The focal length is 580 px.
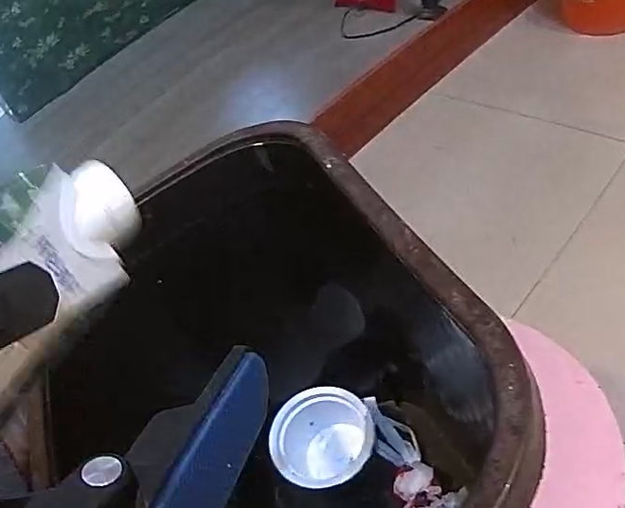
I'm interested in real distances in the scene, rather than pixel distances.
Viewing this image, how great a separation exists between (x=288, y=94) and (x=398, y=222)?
46.52 inches

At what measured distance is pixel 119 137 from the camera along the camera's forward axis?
157.6 cm

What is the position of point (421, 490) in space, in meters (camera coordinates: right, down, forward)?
(0.076, 0.183, 0.418)

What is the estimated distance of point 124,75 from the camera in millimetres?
1923

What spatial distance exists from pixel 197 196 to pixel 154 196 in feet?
0.094

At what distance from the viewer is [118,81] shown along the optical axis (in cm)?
191.3

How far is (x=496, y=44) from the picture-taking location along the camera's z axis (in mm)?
1445

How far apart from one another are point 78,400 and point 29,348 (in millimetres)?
177

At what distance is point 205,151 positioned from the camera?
0.376m

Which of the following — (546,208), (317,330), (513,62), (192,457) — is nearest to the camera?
(192,457)

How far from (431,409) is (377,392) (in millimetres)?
55

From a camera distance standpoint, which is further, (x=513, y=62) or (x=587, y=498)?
(x=513, y=62)

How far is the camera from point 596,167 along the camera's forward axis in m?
1.021

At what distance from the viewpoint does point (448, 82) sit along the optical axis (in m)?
1.402

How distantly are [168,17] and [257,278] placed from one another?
2113mm

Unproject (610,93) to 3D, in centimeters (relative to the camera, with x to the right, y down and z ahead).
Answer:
(65.7, -36.0, 114.9)

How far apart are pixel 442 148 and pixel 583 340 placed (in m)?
0.579

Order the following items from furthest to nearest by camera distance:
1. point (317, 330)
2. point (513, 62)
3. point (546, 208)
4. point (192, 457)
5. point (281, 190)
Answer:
point (513, 62) > point (546, 208) > point (317, 330) > point (281, 190) > point (192, 457)

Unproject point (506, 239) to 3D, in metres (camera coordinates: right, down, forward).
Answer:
(0.341, -0.025, 0.994)

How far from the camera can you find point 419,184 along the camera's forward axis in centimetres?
118.2

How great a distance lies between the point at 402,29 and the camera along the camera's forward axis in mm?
1394

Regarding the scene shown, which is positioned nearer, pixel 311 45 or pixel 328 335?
pixel 328 335
